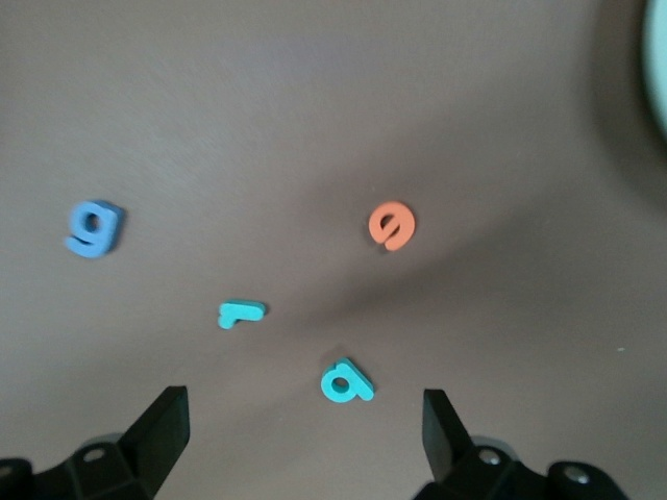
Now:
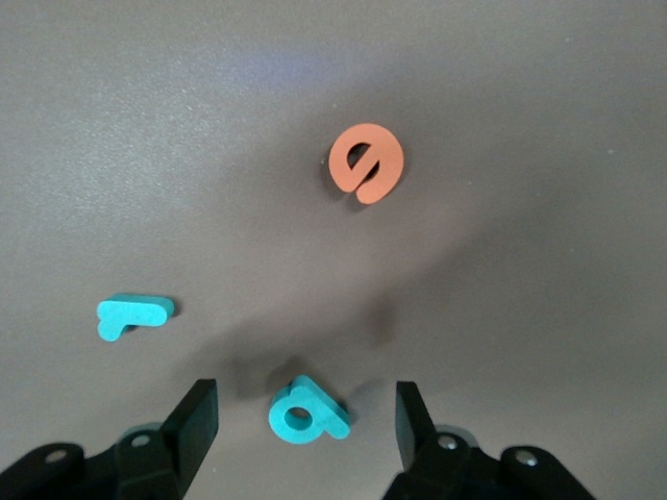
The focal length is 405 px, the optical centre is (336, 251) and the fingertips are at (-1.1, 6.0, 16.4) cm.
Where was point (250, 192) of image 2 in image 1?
[316, 238]
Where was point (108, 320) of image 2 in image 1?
[226, 315]
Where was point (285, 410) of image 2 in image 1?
[332, 379]
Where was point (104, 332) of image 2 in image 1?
[223, 323]
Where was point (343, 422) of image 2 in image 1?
[369, 389]
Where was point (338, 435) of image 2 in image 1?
[365, 398]
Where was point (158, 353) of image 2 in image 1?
[254, 338]
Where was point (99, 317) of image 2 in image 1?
[220, 313]
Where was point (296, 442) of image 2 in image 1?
[338, 401]
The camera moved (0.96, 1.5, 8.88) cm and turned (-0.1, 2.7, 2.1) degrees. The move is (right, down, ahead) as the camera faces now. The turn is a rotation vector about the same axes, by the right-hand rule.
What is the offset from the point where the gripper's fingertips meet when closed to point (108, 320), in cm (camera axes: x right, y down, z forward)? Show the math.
In image 1: (226, 315)
Lens distortion: small
Corrected for the turn = (226, 315) rotated by (0.1, -2.7, -2.1) degrees = (208, 320)
Shift in x = 208 − 108 = 100 px
Pixels from centre = 208 − 336 = -128 px
Depth = (focal length × move right − pixels from centre × move ahead) / shift = (405 × 0.96 − (-128) × 8.88) / 100 = (388.8 − (-1136.64)) / 100 = 1525.44 / 100 = 15.3 cm
Right of the camera = (x − centre x) × depth / focal length = (108 − 336) × 15.3 / 405 = -8.6 cm
Down from the camera = (y − centre y) × depth / focal length = (320 − 251) × 15.3 / 405 = 2.6 cm
From the fingertips = (right, down, depth) − fingertips = (-8.6, 2.6, 15.3) − (-1.1, 6.0, 16.4) = (-7.5, -3.4, -1.1) cm
Between the fingers? no
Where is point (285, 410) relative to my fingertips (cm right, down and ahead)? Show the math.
In image 1: (332, 379)
Lens distortion: small
Corrected for the turn = (332, 379) rotated by (0.1, -2.7, -2.1) degrees = (318, 379)
Shift in x = 318 − 285 = 33 px
Pixels from centre = 318 − 336 = -18 px
Depth = (focal length × move right − pixels from centre × move ahead) / shift = (405 × 0.96 − (-18) × 8.88) / 33 = (388.8 − (-159.84)) / 33 = 548.64 / 33 = 16.6 cm
Right of the camera = (x − centre x) × depth / focal length = (285 − 336) × 16.6 / 405 = -2.1 cm
Down from the camera = (y − centre y) × depth / focal length = (410 − 251) × 16.6 / 405 = 6.5 cm
From the fingertips = (right, down, depth) − fingertips = (-2.1, 6.5, 16.6) − (-1.1, 6.0, 16.4) = (-1.0, 0.5, 0.2) cm
Between the fingers? yes
